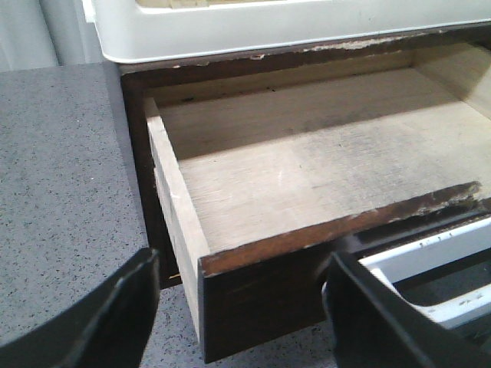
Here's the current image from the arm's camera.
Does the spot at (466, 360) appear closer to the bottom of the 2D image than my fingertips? Yes.
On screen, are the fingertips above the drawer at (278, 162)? No.
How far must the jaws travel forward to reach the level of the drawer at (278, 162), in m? I'd say 0.182 m.
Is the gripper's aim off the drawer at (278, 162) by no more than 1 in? no
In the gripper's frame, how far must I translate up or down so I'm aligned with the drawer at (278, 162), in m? The gripper should go 0.028 m down.
